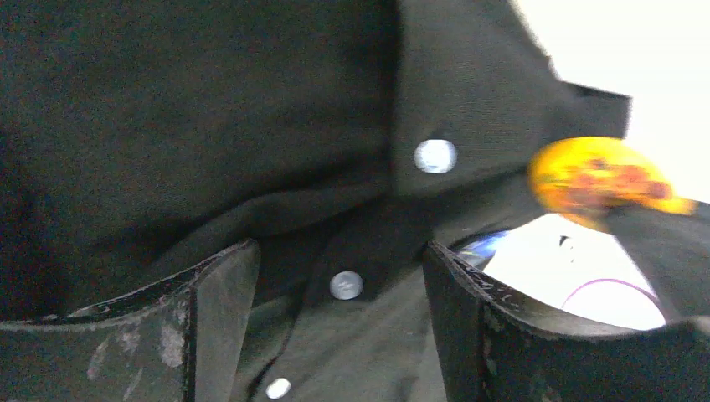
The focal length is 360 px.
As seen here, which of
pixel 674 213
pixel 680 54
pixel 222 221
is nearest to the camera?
pixel 674 213

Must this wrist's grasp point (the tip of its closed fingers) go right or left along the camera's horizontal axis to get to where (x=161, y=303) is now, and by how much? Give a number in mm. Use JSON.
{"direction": "left", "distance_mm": 37}

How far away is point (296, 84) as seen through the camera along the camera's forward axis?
133 mm

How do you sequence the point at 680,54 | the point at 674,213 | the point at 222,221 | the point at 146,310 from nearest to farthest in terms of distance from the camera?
1. the point at 146,310
2. the point at 674,213
3. the point at 222,221
4. the point at 680,54

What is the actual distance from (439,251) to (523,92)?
0.064m

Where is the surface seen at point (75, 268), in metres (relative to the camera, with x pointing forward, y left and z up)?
(0.147, 0.115, -0.027)

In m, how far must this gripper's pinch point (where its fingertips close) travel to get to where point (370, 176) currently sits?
0.031

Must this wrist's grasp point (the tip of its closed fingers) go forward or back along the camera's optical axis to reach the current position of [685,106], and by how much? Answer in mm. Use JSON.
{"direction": "forward", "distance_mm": 310}

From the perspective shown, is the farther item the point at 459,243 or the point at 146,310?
the point at 459,243

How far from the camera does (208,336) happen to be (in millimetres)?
95

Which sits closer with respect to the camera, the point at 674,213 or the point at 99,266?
the point at 674,213

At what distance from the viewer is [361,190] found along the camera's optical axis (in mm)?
143

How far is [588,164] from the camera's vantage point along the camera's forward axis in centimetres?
11.6

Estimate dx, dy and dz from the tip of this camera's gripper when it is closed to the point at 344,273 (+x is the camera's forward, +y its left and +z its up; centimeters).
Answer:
(-0.1, -0.2, -1.1)

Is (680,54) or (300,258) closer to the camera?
(300,258)

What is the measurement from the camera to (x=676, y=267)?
0.109 meters

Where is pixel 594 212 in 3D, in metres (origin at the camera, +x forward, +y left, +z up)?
(0.123, -0.083, -0.003)

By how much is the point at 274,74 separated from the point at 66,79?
76 millimetres

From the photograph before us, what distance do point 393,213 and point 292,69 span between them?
67 millimetres

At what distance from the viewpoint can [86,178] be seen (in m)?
0.141

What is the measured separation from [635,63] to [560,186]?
48.7 centimetres

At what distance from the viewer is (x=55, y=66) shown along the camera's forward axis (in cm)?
12.9

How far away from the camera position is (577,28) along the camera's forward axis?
18.79 inches

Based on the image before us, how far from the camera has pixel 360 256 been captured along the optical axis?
0.485ft

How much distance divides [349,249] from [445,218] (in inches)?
1.61

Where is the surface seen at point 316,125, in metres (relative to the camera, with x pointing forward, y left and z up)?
(0.139, 0.015, 0.030)

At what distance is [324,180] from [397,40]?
0.059m
